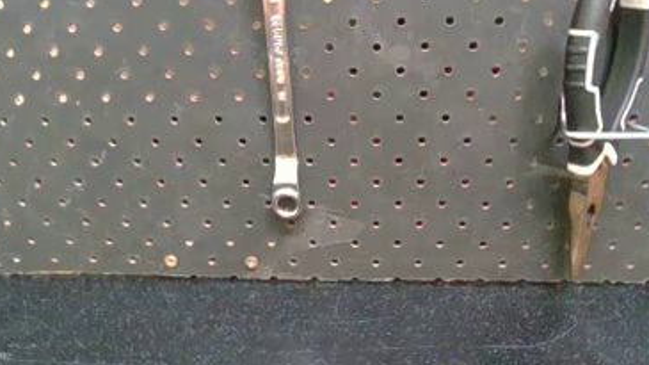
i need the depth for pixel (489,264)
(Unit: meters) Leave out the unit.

0.353

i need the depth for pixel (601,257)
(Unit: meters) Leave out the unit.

0.345

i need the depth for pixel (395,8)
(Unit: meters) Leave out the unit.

0.307

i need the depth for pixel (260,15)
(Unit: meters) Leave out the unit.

0.314

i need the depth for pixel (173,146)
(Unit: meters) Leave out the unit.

0.344

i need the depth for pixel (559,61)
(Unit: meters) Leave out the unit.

0.309

